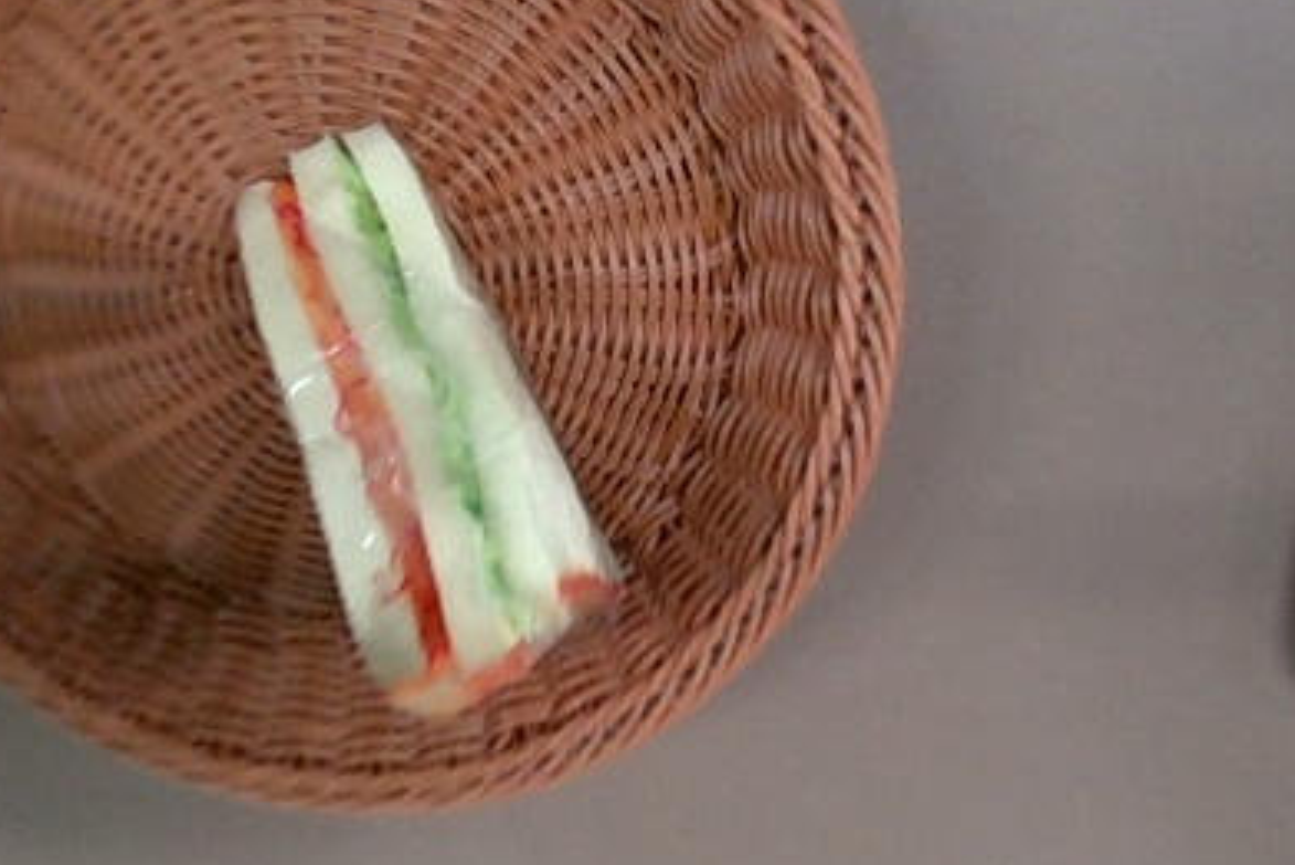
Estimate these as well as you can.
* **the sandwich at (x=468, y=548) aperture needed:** 0.05 metres
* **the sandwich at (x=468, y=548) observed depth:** 0.28 metres
